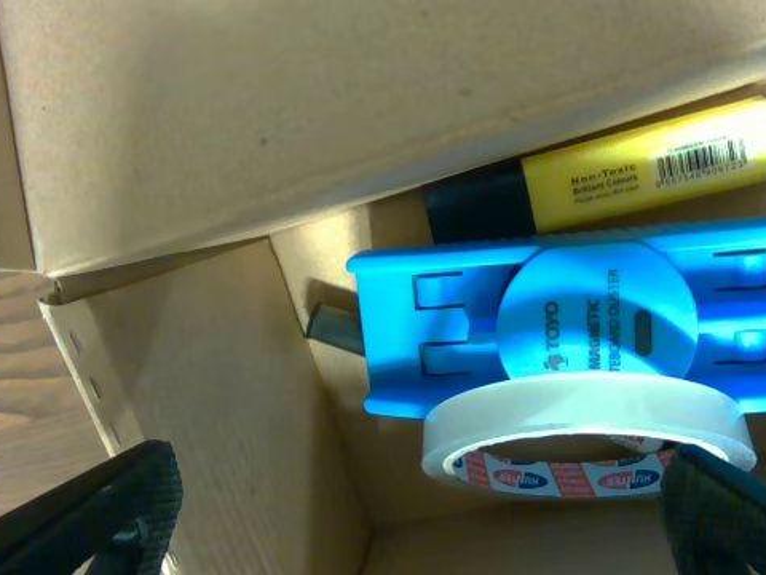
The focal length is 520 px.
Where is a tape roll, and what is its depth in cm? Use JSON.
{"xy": [588, 424], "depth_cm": 11.4}
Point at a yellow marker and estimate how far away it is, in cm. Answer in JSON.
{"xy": [651, 160], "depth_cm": 15.4}
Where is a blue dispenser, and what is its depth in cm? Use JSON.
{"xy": [621, 320], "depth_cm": 13.5}
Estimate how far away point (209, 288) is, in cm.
14.9
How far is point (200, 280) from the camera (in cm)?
14.6
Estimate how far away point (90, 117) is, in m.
0.10
